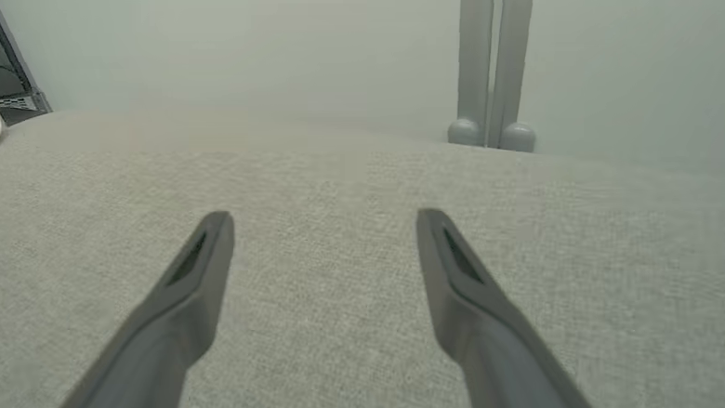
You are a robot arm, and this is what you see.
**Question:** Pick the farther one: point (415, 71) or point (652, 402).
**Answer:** Point (415, 71).

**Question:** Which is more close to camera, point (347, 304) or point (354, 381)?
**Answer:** Point (354, 381).

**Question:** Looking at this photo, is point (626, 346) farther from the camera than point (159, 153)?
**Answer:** No.

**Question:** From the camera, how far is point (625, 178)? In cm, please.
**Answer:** Roughly 29.4 centimetres.

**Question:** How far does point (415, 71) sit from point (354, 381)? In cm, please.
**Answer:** Roughly 51.3 centimetres.

